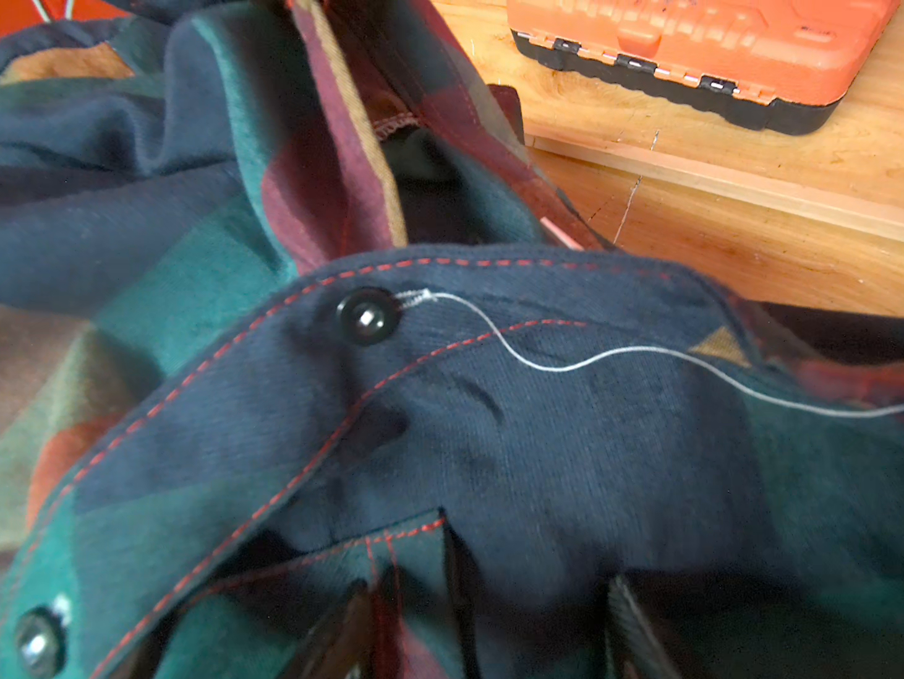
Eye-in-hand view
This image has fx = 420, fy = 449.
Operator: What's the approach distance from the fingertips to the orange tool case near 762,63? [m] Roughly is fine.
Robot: 0.26 m
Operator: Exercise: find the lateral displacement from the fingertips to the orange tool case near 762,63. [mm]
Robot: right: 173 mm
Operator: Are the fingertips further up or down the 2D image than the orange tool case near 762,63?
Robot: down
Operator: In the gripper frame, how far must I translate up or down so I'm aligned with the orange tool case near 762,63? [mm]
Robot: up: 129 mm
